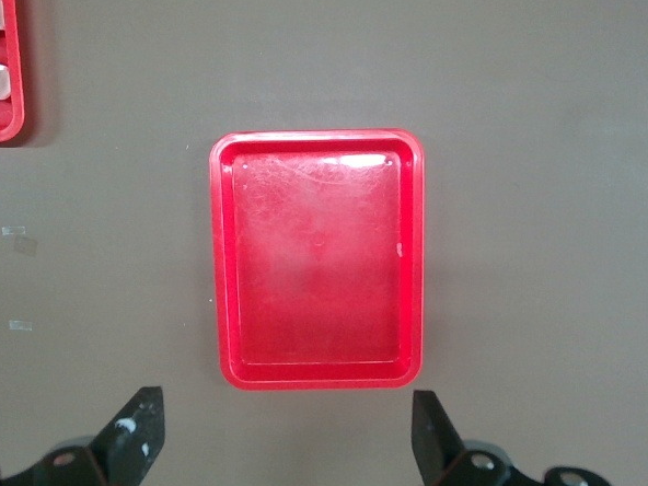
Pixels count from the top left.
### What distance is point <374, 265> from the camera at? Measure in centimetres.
Estimated at 56.7 cm.

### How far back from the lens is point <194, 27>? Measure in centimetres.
It's roughly 53.2 cm from the lens.

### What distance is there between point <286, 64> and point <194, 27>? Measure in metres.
My estimate is 0.125 m.

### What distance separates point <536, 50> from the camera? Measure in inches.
Depth: 21.1 in.

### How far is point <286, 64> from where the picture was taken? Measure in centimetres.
53.8 cm or so.

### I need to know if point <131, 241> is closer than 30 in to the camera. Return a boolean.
true

